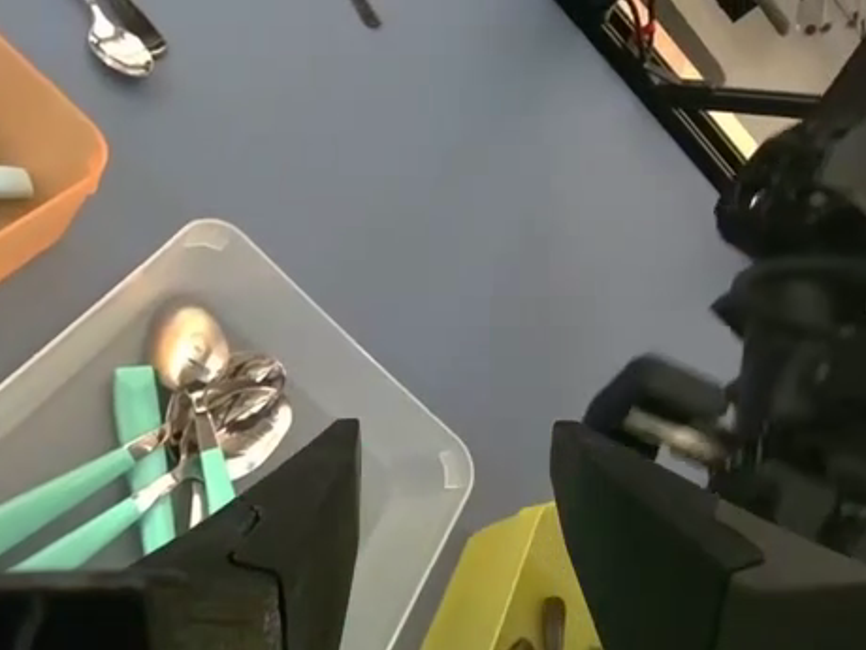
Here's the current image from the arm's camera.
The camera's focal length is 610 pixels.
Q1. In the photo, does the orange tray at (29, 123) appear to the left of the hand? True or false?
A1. true

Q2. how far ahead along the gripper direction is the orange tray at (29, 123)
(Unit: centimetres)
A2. roughly 19.8 cm

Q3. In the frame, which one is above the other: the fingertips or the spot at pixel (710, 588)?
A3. the fingertips

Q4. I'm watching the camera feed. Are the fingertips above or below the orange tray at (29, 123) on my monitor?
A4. below

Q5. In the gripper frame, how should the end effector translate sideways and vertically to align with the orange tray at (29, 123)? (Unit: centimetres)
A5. left 18.3 cm / up 5.4 cm

